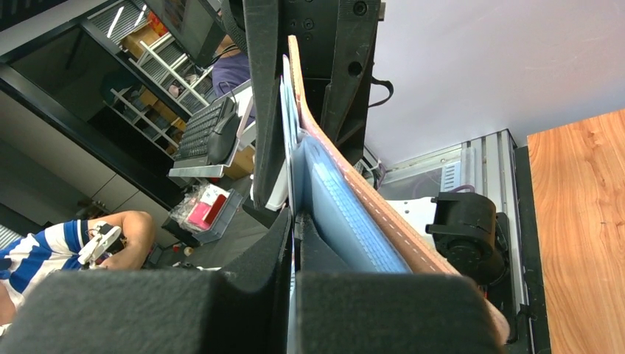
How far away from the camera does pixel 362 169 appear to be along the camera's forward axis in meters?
0.836

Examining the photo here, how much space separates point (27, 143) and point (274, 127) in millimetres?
4498

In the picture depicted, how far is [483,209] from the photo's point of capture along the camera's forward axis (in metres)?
0.389

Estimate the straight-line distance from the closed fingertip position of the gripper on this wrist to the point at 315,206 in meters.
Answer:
0.033

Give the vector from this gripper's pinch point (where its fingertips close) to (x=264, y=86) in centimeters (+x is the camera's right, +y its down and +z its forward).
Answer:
(-1.9, -6.8, 2.5)

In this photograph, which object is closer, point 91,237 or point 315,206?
point 315,206

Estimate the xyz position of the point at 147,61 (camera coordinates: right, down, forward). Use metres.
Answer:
(-2.079, -1.452, 4.024)

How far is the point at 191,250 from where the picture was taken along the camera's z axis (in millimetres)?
3903

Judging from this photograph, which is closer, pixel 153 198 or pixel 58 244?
pixel 58 244

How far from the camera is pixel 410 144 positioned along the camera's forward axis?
736mm

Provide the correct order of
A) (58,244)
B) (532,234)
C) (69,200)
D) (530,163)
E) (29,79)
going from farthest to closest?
(69,200)
(29,79)
(58,244)
(530,163)
(532,234)

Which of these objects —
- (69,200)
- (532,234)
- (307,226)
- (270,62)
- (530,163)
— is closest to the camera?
(307,226)

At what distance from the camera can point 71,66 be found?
3.777 meters

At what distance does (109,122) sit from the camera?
3.956m

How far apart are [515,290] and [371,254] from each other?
1.454 ft

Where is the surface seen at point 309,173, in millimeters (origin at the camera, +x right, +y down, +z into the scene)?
(0, -1, 122)

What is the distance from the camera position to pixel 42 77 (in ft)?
11.329

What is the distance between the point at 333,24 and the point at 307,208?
0.113 metres

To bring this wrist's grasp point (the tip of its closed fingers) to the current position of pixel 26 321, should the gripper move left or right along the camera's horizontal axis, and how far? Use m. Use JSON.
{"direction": "left", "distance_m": 0.021}

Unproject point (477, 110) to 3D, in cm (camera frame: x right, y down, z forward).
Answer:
(33.1, -12.7, 62.3)

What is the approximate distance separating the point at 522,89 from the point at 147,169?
4282 millimetres

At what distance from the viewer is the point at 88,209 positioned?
12.409ft

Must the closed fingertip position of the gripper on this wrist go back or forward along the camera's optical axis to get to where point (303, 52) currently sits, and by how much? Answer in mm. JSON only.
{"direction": "forward", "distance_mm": 40}

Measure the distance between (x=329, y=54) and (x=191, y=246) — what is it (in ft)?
13.538

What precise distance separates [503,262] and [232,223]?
3370mm

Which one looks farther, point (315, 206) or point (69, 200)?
point (69, 200)

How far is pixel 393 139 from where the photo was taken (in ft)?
2.436
